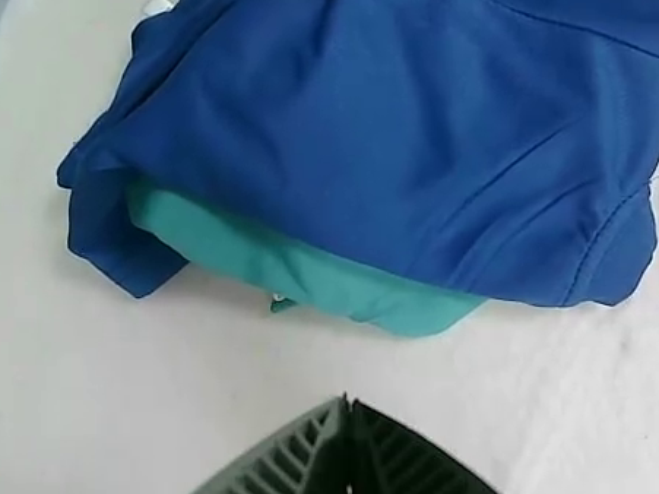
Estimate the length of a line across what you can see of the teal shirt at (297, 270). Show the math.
Physical span ≈ 13.9 cm
Edge pixels: (131, 213), (453, 324)
Span in the image = √((453 - 131)² + (324 - 213)²) = 341 px
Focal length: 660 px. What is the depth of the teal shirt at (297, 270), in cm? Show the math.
Depth = focal length · physical span / span in the image = 660 · 13.9 / 341 = 26.9 cm
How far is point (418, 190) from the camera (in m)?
0.258
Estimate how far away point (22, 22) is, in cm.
36.8
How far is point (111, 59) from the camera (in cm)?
35.2
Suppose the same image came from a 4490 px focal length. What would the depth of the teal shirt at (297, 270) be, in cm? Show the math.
Depth = focal length · physical span / span in the image = 4490 · 13.9 / 341 = 183.0 cm
